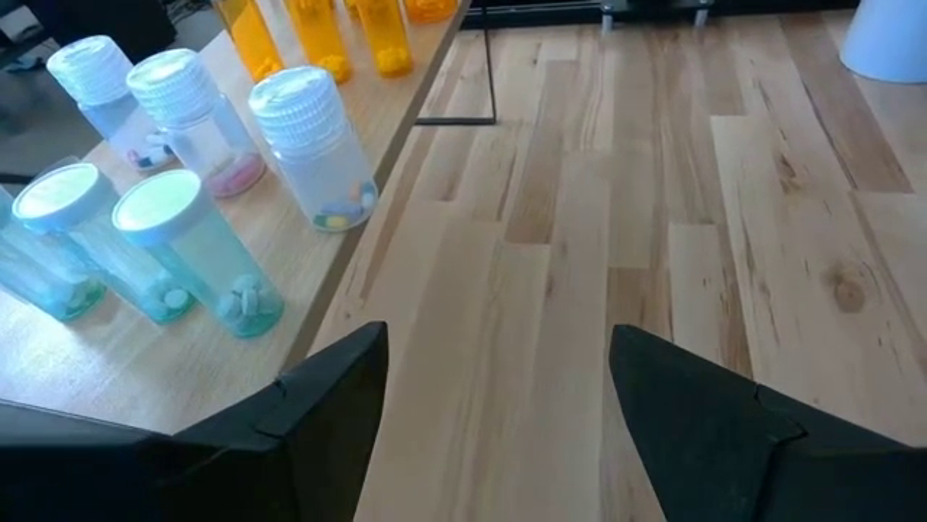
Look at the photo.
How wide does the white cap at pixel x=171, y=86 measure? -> 3.1 cm
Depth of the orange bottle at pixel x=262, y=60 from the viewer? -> 30.0 cm
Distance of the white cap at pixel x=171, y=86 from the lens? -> 19.4 cm
